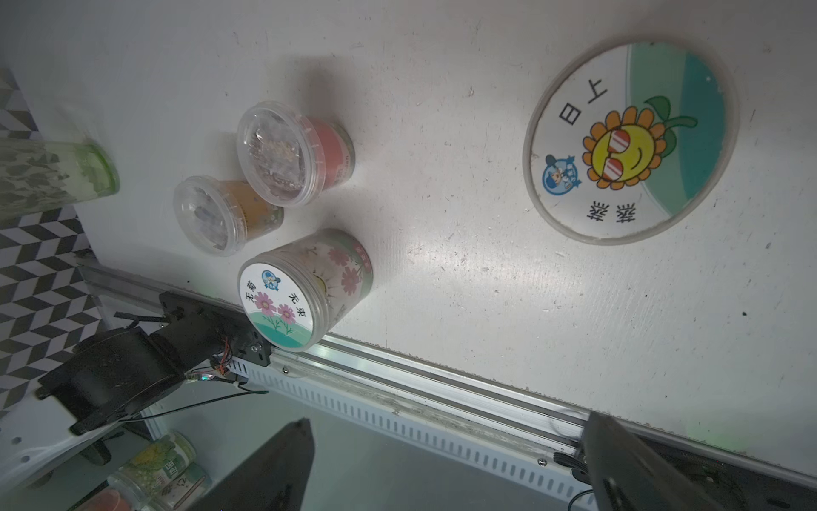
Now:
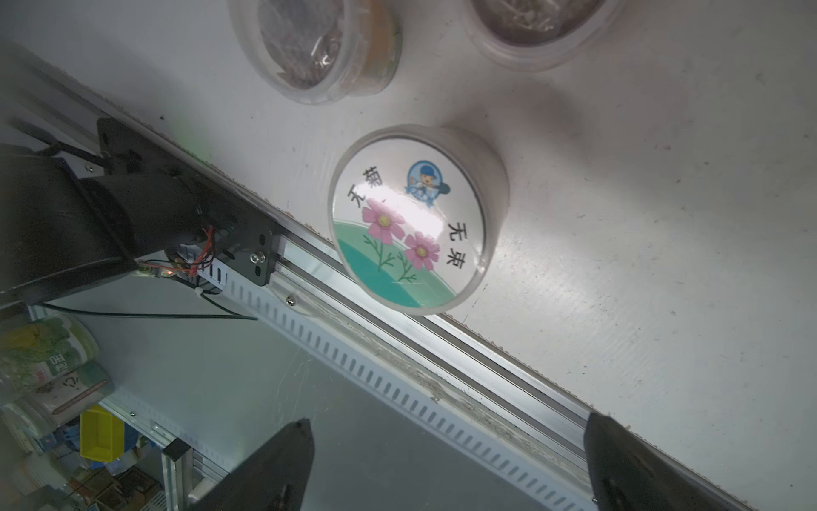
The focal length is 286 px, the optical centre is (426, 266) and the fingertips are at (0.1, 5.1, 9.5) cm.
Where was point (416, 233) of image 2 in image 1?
[279, 306]
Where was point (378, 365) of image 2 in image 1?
[353, 399]
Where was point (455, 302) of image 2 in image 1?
[316, 335]
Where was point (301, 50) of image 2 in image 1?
[216, 232]
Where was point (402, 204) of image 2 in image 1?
[268, 293]
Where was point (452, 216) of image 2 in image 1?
[288, 292]
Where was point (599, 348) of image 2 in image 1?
[472, 334]
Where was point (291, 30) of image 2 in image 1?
[210, 225]
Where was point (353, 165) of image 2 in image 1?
[242, 282]
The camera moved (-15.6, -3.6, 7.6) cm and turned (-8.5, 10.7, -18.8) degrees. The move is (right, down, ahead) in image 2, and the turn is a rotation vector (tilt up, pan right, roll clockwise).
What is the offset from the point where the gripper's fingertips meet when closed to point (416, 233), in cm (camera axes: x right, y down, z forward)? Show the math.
Same point in image 1: (279, 306)
Lens distortion: small
Without the rotation = (279, 306) rotated by (8.5, -10.7, 18.8) degrees = (205, 201)
Shift in x = 205 - 416 = -211 px
Pixels from centre = 205 - 426 = -221 px
Depth = (focal length · move right - pixels from centre · move ahead) / shift = (286 · (-15.6) - (-221) · 7.6) / (-211) = (-4461.6 - (-1679.6)) / (-211) = -2782 / (-211) = 13.2 cm
Right of the camera = (x - centre x) · depth / focal length = (416 - 426) · 13.2 / 286 = -0.5 cm
Down from the camera = (y - centre y) · depth / focal length = (233 - 266) · 13.2 / 286 = -1.5 cm
Offset = (right, down, depth) - fingertips = (-0.5, -1.5, 13.2) - (0.1, 5.1, 9.5) = (-0.6, -6.6, 3.7) cm
Between the fingers? no
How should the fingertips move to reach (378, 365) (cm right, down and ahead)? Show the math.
Same point in image 1: (353, 399)
Lens distortion: small
Without the rotation = (353, 399) rotated by (8.5, -10.7, 18.8) degrees = (264, 320)
Shift in x = 264 - 378 = -114 px
Pixels from centre = 264 - 426 = -162 px
Depth = (focal length · move right - pixels from centre · move ahead) / shift = (286 · (-15.6) - (-162) · 7.6) / (-114) = (-4461.6 - (-1231.2)) / (-114) = -3230.4 / (-114) = 28.3 cm
Right of the camera ≈ -4.8 cm
Down from the camera ≈ 9.2 cm
Offset = (right, down, depth) - fingertips = (-4.8, 9.2, 28.3) - (0.1, 5.1, 9.5) = (-4.9, 4.1, 18.8) cm
Between the fingers? no
